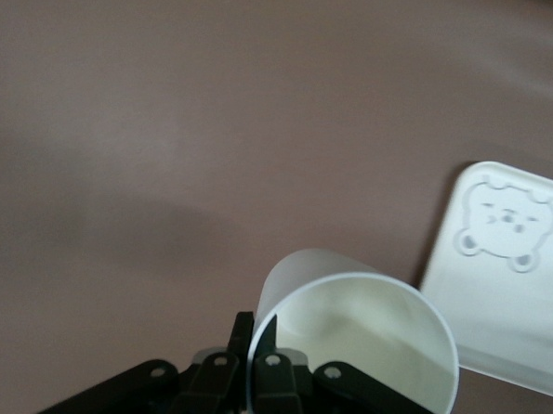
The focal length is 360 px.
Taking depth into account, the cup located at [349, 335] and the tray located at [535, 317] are 32 cm apart.
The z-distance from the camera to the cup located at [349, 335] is 19 cm.
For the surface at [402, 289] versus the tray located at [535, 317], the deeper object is the tray located at [535, 317].
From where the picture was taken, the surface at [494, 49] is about 39 cm away.
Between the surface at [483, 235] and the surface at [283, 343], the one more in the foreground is the surface at [283, 343].
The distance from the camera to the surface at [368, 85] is 39 cm.
